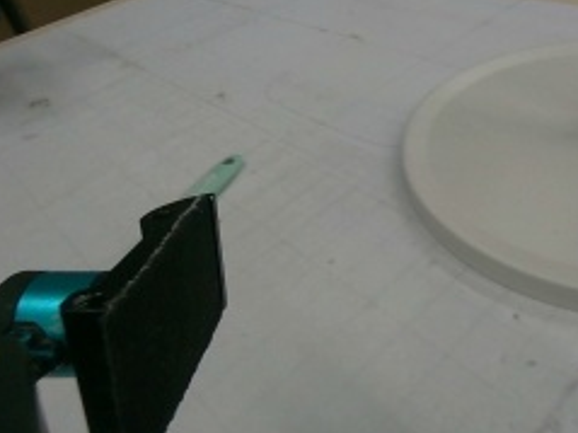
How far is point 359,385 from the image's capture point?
18.6cm

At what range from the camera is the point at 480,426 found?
0.533 ft

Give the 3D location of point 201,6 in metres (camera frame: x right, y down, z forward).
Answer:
(-0.088, -0.220, 0.560)

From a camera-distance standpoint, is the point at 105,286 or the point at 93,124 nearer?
the point at 105,286

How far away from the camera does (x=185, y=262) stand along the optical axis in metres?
0.090

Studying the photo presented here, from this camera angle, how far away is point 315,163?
29.6 cm

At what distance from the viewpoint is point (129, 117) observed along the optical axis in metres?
0.393

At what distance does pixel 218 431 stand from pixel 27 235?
0.179 m

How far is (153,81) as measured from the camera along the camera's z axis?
435 millimetres

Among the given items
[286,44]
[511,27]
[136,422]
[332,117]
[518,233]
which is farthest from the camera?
[286,44]

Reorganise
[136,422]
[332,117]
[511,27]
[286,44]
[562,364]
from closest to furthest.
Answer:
[136,422], [562,364], [332,117], [511,27], [286,44]

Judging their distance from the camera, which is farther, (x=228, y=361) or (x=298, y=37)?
(x=298, y=37)

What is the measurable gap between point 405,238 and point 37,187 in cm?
23.5

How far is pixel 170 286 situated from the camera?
84 millimetres

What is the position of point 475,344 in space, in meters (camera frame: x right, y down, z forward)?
(0.068, 0.047, 0.185)

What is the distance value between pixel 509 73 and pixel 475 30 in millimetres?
98

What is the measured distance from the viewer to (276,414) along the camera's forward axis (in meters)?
0.186

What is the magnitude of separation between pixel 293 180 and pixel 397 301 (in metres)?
0.105

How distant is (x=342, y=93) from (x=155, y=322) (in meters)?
0.294

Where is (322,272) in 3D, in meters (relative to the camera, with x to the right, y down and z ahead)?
(0.016, 0.024, 0.232)

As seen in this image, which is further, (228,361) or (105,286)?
(228,361)

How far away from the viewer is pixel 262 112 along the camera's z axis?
0.354m

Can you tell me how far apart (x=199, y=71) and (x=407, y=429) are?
338 millimetres
